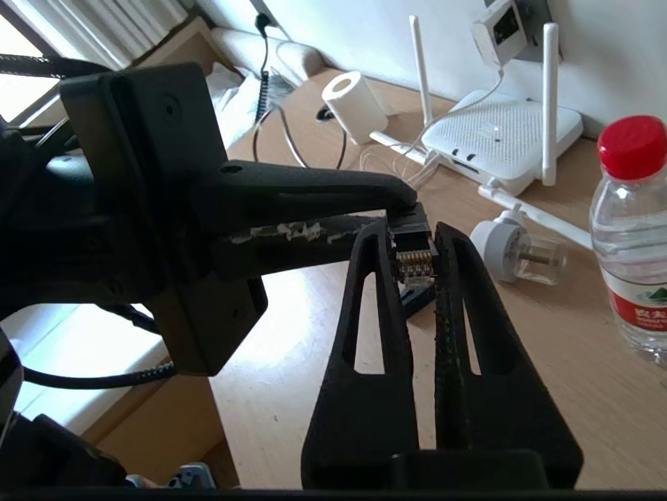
(1) Compute the depth difference, the adapter at (x=501, y=27) minus the counter at (x=553, y=335).
Solution: 3.6 in.
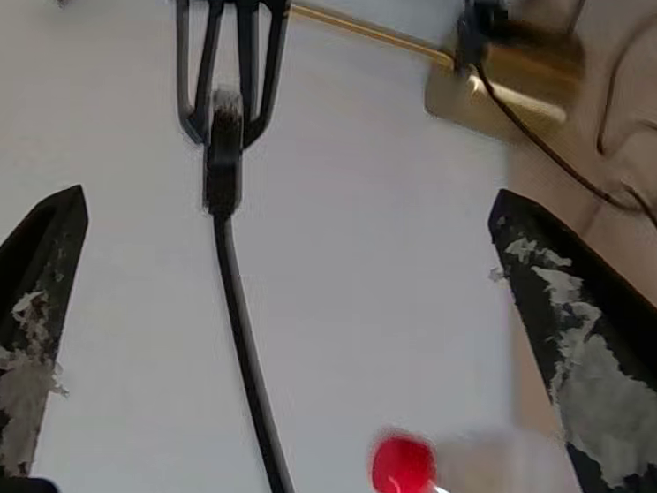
(2) Compute the depth difference, the surface at (x=338, y=364) minus the surface at (x=411, y=474).
Solution: 8.8 in.
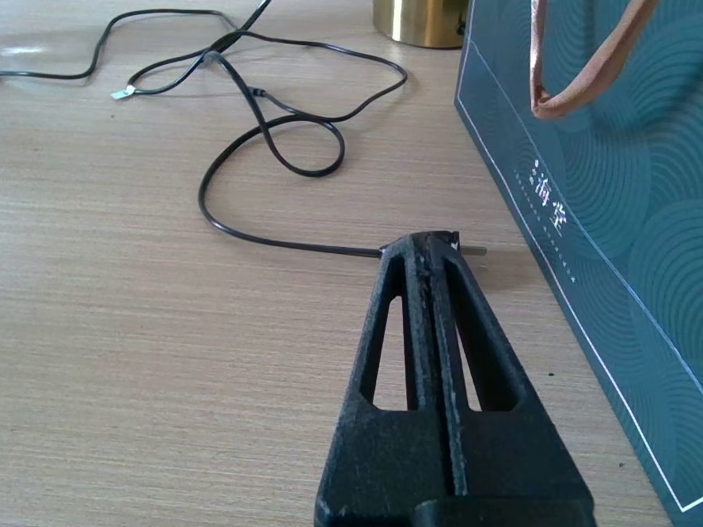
(3) Compute the depth difference, the surface at (x=647, y=333) minus the teal paper bag at (x=701, y=221).
Solution: 1.4 in.
